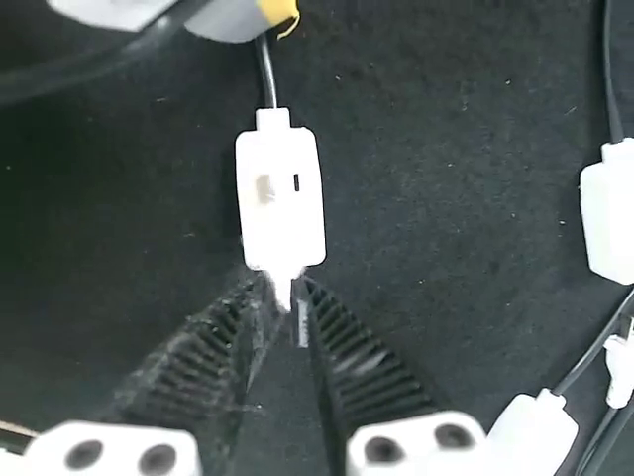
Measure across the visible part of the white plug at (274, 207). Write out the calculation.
Actual size ~ 2.9 cm
Edge pixels: (239, 210), (323, 204)
Apparent size = sqrt((323 - 239)**2 + (210 - 204)**2) = 84 px
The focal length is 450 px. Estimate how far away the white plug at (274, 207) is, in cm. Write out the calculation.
Depth = focal length * actual size / apparent size = 450 * 2.9 / 84 = 15.5 cm
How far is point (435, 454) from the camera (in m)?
0.07
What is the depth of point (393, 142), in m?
0.17
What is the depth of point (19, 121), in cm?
15.6
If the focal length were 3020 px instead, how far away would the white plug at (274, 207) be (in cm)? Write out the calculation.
Depth = focal length * actual size / apparent size = 3020 * 2.9 / 84 = 104.3 cm
